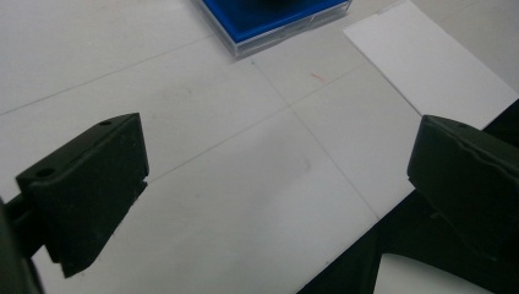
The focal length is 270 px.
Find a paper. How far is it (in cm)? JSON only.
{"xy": [429, 67], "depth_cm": 25.4}
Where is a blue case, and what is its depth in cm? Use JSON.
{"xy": [276, 18], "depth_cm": 23.0}
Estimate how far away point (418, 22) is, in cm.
28.0
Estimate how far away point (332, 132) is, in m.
0.208
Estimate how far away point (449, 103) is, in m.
0.239
